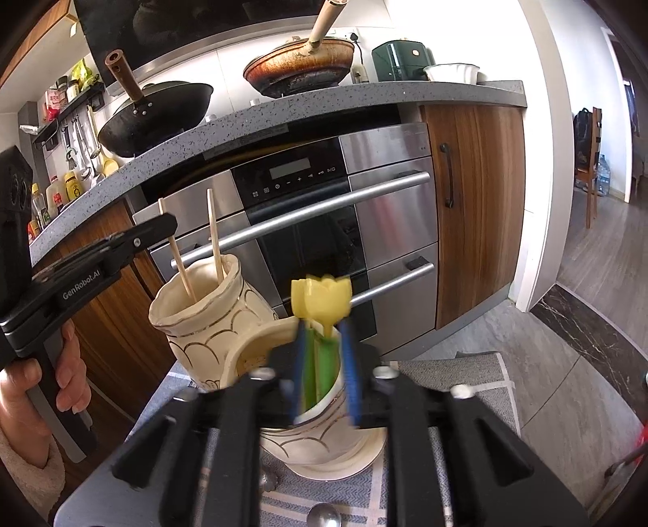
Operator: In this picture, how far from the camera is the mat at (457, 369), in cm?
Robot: 20.3 centimeters
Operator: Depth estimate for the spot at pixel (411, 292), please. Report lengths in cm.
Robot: 60.1 centimeters
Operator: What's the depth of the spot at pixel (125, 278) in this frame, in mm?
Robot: 372 millimeters
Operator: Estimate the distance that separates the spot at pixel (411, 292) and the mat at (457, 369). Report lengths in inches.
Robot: 16.1 inches
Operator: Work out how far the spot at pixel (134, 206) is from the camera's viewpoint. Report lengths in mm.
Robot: 345 millimeters
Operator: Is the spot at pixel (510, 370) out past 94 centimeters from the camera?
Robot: No
